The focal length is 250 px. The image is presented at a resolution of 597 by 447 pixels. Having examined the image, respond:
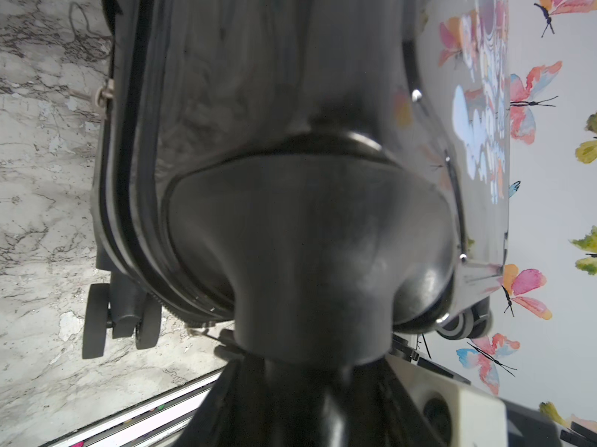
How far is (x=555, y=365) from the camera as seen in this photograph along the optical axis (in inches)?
22.38

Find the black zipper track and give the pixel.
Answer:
[123, 185]

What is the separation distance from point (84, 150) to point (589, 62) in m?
0.927

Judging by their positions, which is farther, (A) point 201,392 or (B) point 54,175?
(B) point 54,175

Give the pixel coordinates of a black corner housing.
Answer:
(305, 252)

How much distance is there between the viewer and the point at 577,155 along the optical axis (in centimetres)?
55.0

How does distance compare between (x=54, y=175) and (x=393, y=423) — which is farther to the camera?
(x=54, y=175)

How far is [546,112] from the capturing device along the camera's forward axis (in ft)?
1.922

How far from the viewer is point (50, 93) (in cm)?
24.5

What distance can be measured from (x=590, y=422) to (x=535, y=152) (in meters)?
0.565

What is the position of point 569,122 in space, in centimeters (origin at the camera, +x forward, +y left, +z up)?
(56.0, -60.1, 21.1)

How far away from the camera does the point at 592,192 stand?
53.4 centimetres

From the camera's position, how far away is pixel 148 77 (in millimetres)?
78

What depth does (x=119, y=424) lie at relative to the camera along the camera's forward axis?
0.320 metres

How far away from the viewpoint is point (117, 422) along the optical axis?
31.8 centimetres

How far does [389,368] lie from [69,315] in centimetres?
34.7

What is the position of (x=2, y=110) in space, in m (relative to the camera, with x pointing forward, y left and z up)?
(0.228, 0.269, 0.096)

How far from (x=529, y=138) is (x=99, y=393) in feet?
3.075

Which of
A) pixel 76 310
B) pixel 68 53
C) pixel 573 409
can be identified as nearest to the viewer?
pixel 68 53
